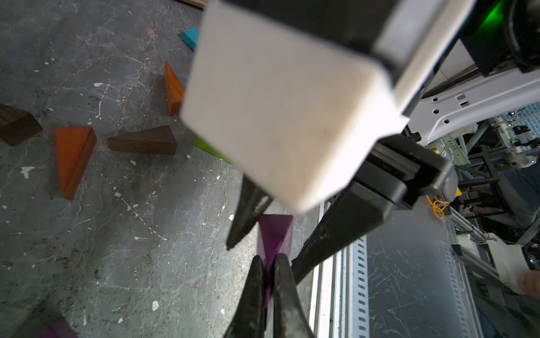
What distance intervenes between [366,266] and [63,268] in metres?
0.427

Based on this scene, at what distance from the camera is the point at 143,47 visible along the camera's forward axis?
0.905ft

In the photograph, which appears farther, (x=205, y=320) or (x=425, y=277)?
(x=425, y=277)

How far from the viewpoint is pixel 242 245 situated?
9.91 inches

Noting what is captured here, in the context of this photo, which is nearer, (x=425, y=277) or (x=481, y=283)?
(x=425, y=277)

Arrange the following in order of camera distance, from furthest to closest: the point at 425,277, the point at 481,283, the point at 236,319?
the point at 481,283 → the point at 425,277 → the point at 236,319

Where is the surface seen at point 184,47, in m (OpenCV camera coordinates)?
(-0.141, -0.179, 0.315)

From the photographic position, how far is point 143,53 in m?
0.273

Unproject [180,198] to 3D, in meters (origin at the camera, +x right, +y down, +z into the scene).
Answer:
(-0.109, 0.043, 0.232)

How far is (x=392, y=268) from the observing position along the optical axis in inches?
15.79

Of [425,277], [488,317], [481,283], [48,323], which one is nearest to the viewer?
[48,323]

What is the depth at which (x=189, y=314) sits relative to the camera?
19.9cm

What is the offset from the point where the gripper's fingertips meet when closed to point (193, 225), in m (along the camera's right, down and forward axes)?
(-0.093, 0.022, 0.134)

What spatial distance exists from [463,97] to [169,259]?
400 mm

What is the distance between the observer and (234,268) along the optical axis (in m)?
0.238

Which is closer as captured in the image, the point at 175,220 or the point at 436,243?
the point at 175,220

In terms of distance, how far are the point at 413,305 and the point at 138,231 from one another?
1.734 ft

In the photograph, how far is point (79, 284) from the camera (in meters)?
0.166

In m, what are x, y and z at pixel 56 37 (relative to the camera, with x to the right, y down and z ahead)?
(-0.251, -0.137, 0.222)

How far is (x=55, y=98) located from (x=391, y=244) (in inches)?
23.79

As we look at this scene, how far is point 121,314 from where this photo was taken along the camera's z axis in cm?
17.3

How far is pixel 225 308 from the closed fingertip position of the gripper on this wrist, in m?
0.172

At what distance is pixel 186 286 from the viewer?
0.206 meters

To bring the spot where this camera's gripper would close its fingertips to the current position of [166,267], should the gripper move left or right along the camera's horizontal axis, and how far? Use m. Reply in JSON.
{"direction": "left", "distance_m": 0.111}

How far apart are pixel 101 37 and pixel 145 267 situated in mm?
279

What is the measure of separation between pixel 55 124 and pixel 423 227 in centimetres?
77.7

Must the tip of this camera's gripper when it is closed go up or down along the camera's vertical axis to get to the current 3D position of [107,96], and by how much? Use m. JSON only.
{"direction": "up", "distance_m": 0.124}
